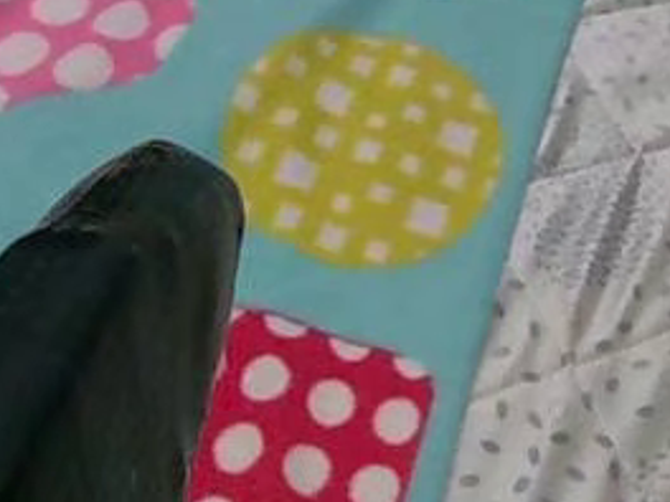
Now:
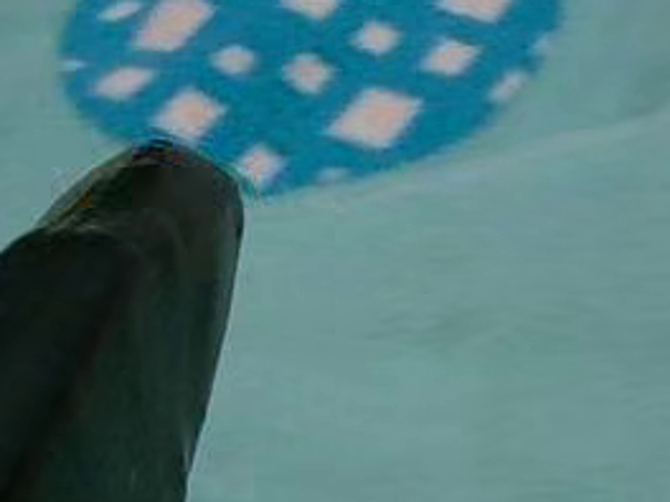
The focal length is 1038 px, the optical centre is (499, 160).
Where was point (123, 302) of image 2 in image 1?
on the gripper
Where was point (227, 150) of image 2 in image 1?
out of view
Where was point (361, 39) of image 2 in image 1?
out of view
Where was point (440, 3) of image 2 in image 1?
out of view
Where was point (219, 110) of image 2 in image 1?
out of view
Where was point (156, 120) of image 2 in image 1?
out of view
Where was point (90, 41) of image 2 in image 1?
out of view
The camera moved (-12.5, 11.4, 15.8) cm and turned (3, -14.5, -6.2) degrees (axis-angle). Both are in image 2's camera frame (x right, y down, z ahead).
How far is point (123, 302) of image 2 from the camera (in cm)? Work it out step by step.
Match in image 1: it moves with the camera, so can't triangulate
Depth: about 7.0 cm
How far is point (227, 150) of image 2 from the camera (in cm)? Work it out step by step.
Match in image 1: out of view, so can't triangulate
Depth: about 24.6 cm
